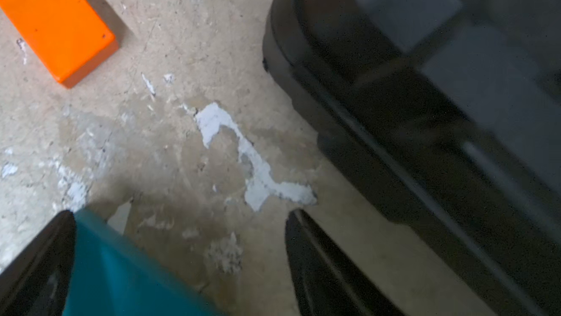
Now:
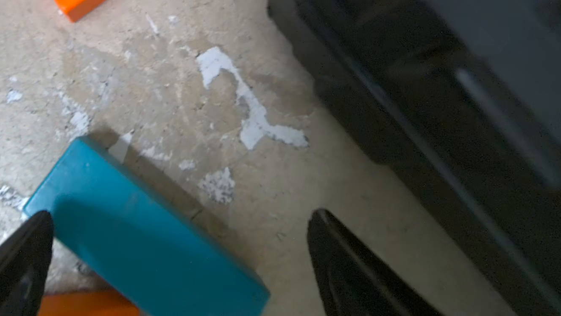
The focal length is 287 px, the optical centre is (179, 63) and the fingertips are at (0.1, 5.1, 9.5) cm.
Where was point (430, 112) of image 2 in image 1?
[441, 179]
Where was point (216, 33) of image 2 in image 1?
[213, 89]
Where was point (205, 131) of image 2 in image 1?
[207, 193]
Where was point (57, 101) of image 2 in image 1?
[53, 172]
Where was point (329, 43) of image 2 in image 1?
[328, 106]
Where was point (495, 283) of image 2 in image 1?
out of view
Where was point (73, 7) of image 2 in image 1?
[67, 75]
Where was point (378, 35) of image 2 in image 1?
[377, 100]
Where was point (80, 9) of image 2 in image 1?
[74, 76]
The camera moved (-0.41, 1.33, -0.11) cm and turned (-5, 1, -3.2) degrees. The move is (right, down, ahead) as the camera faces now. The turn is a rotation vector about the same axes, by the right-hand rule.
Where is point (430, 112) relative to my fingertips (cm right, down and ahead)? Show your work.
In image 1: (441, 179)
Lens distortion: small
Corrected for the turn = (441, 179) rotated by (5, -1, 3.2) degrees = (418, 163)
Shift in y = 163 - 112 = 51 px
Pixels from centre = 163 - 63 = 100 px
Depth = (focal length * move down - pixels from centre * move ahead) / shift = (287 * 1.33 - 100 * (-0.11)) / 51 = (381.71 - (-11)) / 51 = 392.71 / 51 = 7.7 cm
Right of the camera = (x - centre x) * depth / focal length = (430 - 179) * 7.7 / 287 = 6.7 cm
Down from the camera = (y - centre y) * depth / focal length = (112 - 63) * 7.7 / 287 = 1.3 cm
Offset = (right, down, depth) - fingertips = (6.7, 1.3, 7.7) - (0.1, 5.1, 9.5) = (6.6, -3.8, -1.8) cm
Would the fingertips close on that exact spot? no
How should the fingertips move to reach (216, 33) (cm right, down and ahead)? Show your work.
In image 1: (213, 89)
Lens distortion: small, but non-square pixels can throw off triangulation
Depth by eye ~ 13.4 cm
Right of the camera = (x - centre x) * depth / focal length = (216 - 179) * 13.4 / 287 = 1.7 cm
Down from the camera = (y - centre y) * depth / focal length = (33 - 63) * 13.4 / 287 = -1.4 cm
Offset = (right, down, depth) - fingertips = (1.7, -1.4, 13.4) - (0.1, 5.1, 9.5) = (1.6, -6.5, 3.9) cm
Would the fingertips close on that exact spot? no
